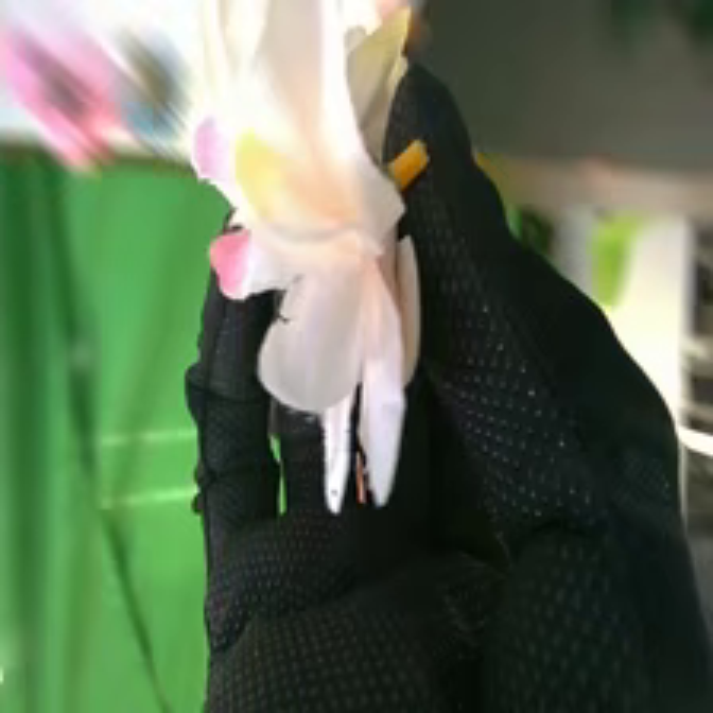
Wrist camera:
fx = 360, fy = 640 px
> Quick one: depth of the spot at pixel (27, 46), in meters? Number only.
0.19
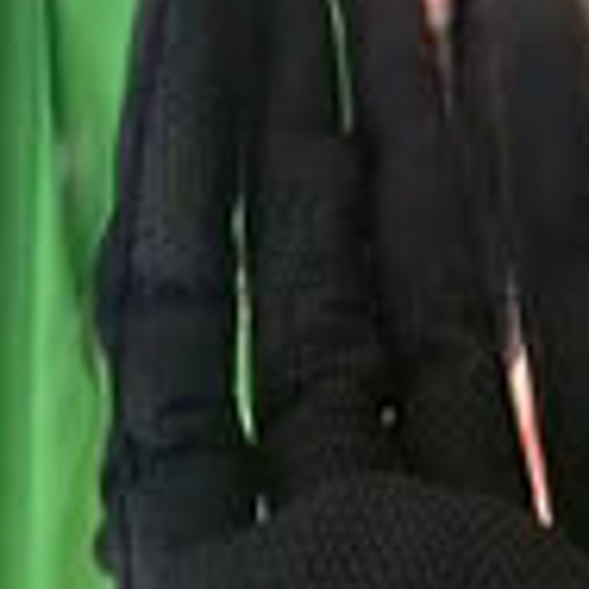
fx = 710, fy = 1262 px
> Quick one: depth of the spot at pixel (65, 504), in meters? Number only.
1.43
